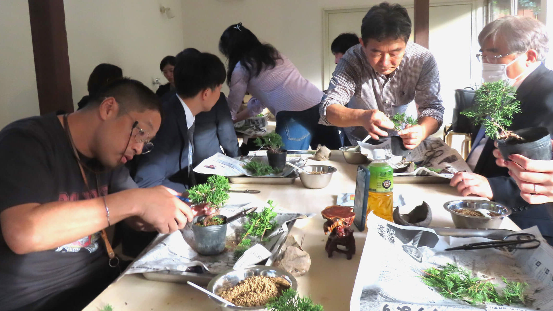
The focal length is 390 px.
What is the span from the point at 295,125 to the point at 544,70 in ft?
5.64

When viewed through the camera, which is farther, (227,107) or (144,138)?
(227,107)

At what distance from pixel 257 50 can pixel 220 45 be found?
1.27 ft

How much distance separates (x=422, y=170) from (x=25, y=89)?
125 inches

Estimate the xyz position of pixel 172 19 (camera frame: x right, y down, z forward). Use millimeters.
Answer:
(-1594, -2082, 5879)

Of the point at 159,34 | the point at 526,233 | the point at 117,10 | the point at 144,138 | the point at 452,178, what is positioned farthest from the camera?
the point at 159,34

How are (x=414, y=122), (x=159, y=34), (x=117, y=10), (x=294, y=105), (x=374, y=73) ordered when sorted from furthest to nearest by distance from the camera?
1. (x=159, y=34)
2. (x=117, y=10)
3. (x=294, y=105)
4. (x=374, y=73)
5. (x=414, y=122)

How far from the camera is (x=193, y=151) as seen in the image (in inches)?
95.1

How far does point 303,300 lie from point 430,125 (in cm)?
178

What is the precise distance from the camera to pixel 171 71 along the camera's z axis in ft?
14.8

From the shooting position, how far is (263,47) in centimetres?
306

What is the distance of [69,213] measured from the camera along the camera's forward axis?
95 centimetres

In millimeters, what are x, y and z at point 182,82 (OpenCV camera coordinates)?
(-562, -438, 2297)

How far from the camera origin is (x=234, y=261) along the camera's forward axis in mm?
1015

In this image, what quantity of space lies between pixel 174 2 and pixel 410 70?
4697 mm

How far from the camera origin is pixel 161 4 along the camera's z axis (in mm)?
5469

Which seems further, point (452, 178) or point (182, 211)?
point (452, 178)

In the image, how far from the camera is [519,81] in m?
1.81

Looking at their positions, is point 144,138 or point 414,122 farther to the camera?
point 414,122

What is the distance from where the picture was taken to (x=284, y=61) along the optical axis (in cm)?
313

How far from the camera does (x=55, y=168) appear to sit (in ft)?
3.78

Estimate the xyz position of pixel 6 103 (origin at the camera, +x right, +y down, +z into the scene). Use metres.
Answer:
(-2.15, -0.41, 3.07)

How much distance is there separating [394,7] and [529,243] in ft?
5.38
